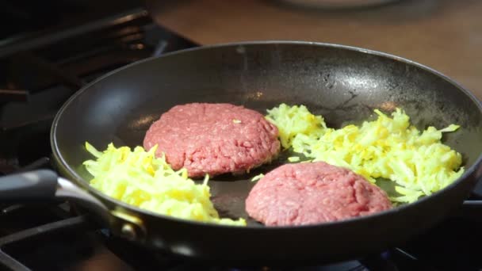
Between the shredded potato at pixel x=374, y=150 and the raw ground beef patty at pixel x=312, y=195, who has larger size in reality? the shredded potato
